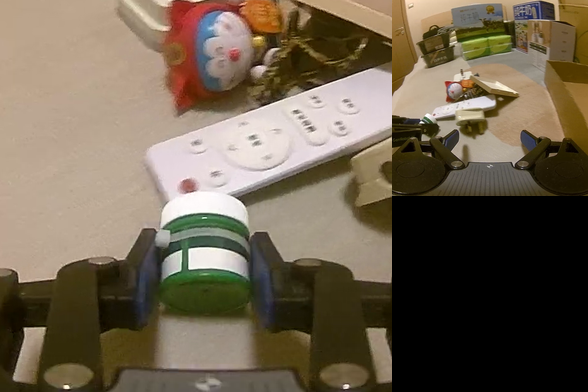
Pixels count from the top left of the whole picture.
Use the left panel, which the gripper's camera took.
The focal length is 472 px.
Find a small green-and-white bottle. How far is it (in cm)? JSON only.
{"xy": [204, 254], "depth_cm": 13.6}
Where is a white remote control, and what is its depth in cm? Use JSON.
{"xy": [296, 131], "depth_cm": 20.4}
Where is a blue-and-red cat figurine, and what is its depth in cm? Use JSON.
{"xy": [217, 49], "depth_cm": 21.2}
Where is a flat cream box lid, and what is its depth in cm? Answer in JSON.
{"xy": [365, 17], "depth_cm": 22.0}
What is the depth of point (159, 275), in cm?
13.4
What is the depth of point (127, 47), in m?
0.265
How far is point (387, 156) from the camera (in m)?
0.172
